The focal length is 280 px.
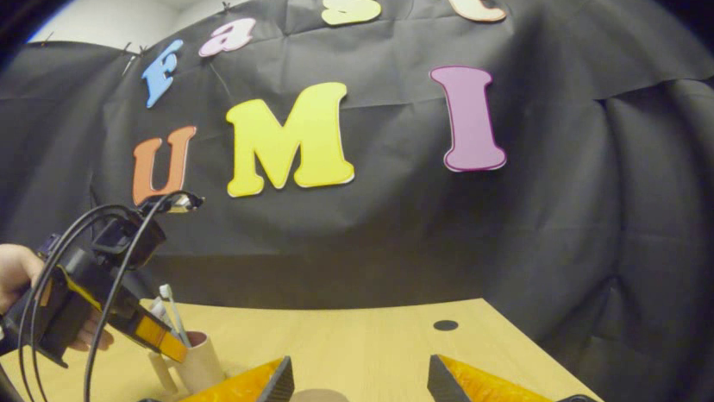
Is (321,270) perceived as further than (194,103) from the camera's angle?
No

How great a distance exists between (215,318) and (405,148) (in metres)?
0.70

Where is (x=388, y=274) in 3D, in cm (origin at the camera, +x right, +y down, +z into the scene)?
(7.8, 20.5, 65.5)

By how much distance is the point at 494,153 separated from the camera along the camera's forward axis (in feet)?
1.90

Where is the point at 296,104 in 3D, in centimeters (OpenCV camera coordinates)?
(-16.5, -30.3, 70.8)

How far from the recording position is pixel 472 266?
62.2cm

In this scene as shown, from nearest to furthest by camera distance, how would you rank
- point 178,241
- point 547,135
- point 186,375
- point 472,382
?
point 472,382 → point 186,375 → point 547,135 → point 178,241

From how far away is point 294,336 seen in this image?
0.52 meters

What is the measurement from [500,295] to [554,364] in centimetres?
32.2

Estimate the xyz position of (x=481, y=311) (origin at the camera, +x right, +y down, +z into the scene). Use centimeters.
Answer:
(29.7, 28.8, 55.5)

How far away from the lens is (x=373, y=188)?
648 mm

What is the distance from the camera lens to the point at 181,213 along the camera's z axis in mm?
733

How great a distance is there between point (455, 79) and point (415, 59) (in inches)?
5.76

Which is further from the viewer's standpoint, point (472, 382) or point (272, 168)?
point (272, 168)

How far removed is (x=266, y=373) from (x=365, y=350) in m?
0.41

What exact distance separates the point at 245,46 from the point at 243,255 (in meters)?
0.82

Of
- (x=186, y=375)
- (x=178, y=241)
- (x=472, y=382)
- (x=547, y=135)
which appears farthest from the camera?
(x=178, y=241)

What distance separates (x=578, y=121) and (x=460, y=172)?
39.3 cm

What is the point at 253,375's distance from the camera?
4.02 inches

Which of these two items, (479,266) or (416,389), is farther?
(479,266)

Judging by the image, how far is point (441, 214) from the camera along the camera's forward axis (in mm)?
623

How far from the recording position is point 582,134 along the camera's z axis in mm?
524

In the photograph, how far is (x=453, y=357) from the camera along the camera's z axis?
38.3 cm
